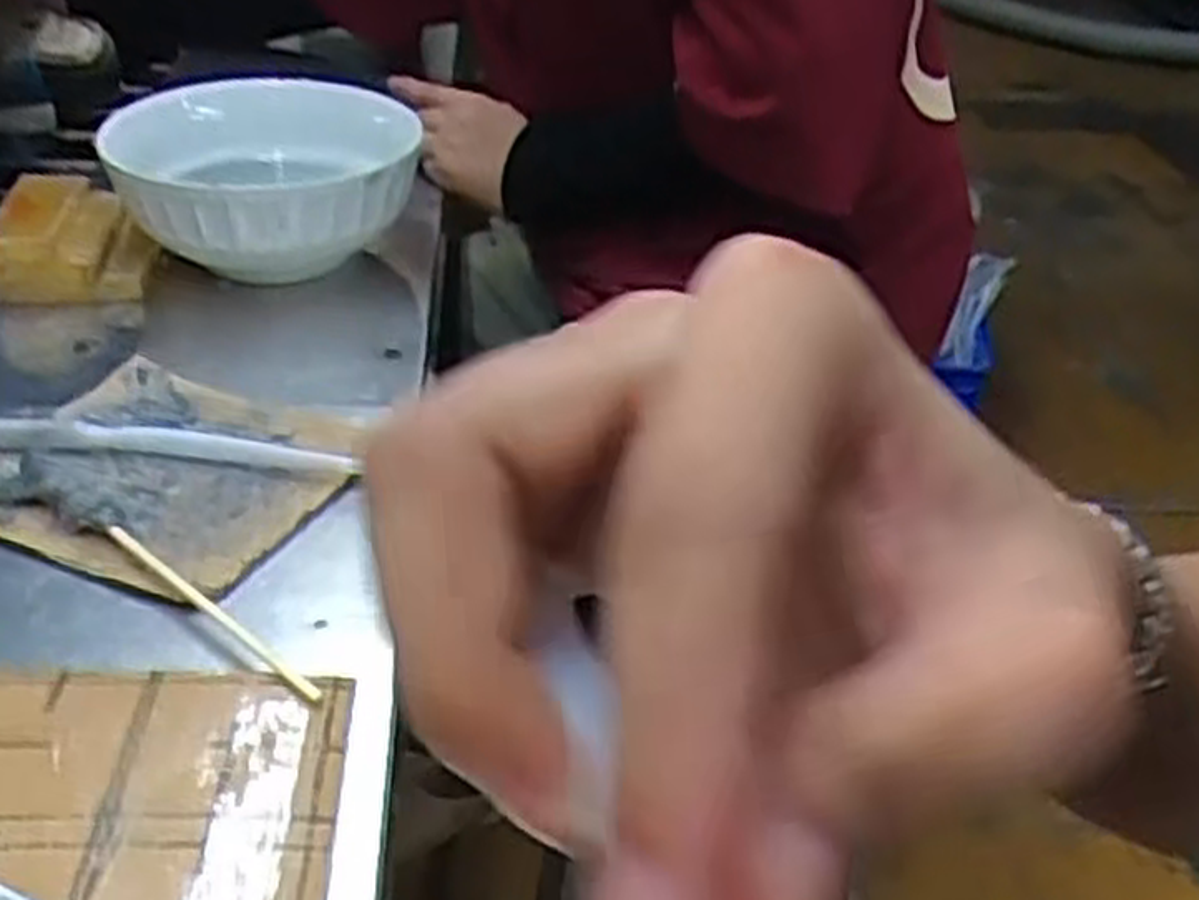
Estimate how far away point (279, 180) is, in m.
0.69
